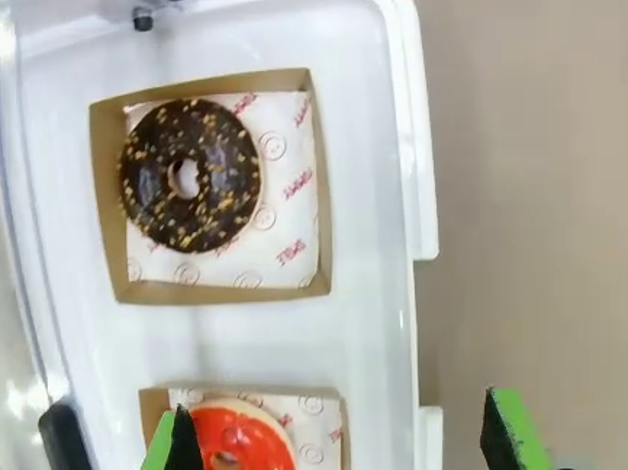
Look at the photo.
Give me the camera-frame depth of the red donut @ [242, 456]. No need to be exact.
331 mm
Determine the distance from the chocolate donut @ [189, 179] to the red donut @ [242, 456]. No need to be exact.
187 mm
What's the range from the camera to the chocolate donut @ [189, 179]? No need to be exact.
310 mm
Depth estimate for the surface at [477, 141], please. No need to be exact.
312 mm
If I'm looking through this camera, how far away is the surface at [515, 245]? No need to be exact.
320 mm
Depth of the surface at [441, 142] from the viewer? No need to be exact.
315 mm
